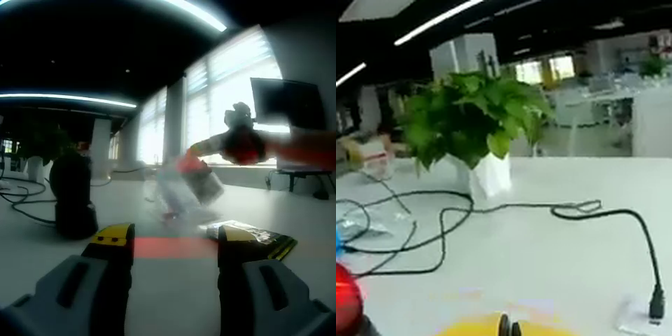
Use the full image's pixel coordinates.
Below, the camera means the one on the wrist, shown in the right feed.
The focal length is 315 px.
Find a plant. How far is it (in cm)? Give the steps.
Location: (470, 120)
Endpoints: (458, 73), (488, 155)
Size in pixels = sqrt((488 - 458)^2 + (155 - 73)^2) = 87 px
Physical size ≈ 19.6 cm
Distance = focal length * physical size / size in pixels = 315 * 19.6 / 87 = 71.0 cm
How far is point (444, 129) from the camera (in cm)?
66.1
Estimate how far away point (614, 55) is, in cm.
525.8
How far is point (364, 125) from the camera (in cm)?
533.8
